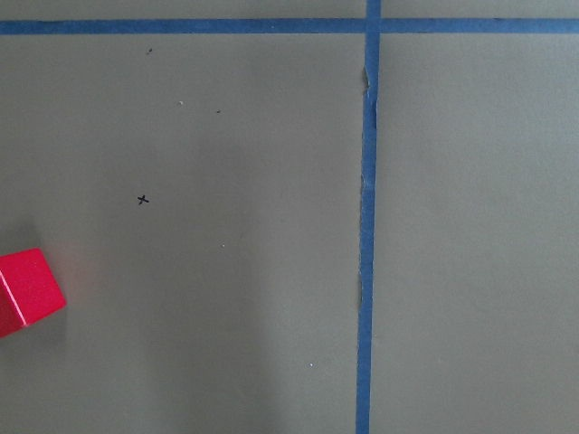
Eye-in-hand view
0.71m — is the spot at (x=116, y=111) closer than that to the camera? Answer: yes
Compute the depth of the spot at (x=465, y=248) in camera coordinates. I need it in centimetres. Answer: 30.7cm
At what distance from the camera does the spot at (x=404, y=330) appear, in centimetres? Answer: 31.3cm
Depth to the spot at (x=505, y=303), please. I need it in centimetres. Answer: 31.0cm
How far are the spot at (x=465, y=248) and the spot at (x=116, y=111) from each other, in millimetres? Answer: 274mm
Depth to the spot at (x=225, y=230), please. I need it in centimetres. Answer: 31.0cm
